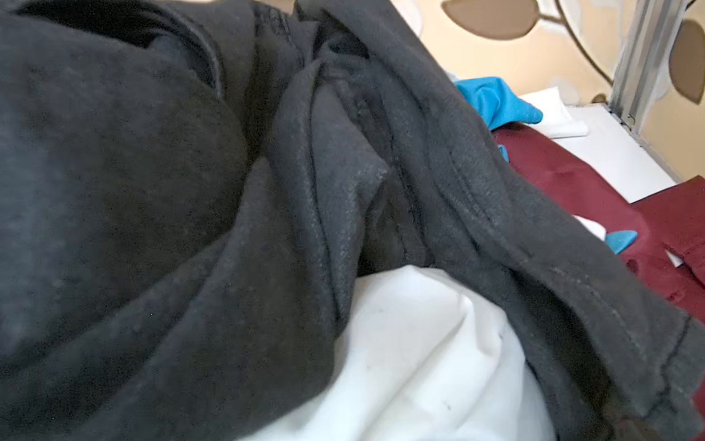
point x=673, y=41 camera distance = 35 cm
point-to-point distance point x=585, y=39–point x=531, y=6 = 8 cm
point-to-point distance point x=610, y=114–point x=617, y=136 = 9 cm
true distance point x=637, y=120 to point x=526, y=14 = 19 cm
